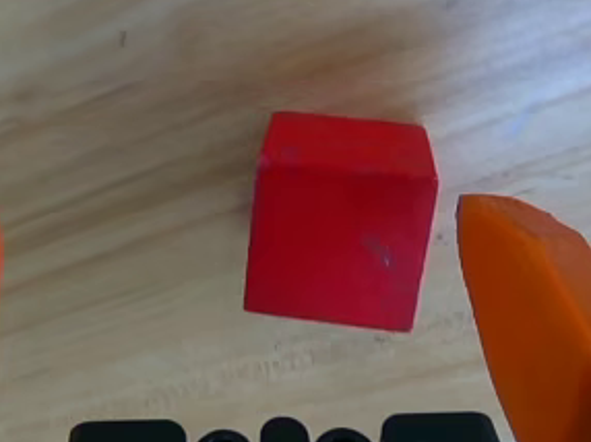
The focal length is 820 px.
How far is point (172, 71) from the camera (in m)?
0.22
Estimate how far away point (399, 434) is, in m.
0.07
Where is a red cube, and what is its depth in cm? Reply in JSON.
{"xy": [344, 224], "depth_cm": 18.3}
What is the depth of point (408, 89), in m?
0.21
